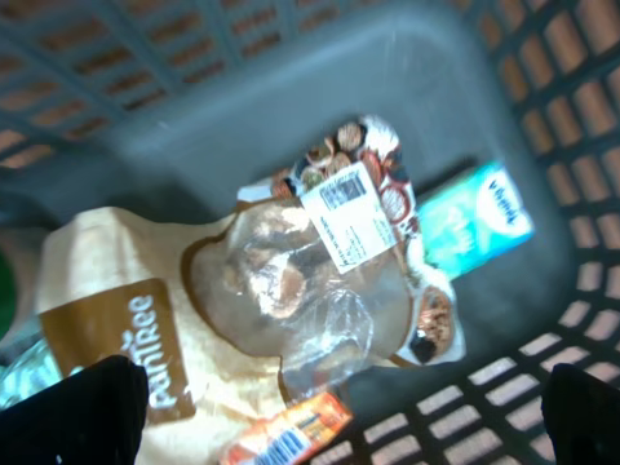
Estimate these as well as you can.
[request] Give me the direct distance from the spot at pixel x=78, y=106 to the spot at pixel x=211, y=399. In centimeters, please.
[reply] About 16.3 cm.
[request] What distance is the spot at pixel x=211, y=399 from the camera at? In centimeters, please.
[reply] The camera is 20.8 cm from the spot at pixel x=211, y=399.
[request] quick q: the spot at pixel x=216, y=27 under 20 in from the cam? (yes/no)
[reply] yes
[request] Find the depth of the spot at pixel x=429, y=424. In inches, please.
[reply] 9.4 in.
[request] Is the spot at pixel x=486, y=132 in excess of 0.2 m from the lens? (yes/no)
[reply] yes
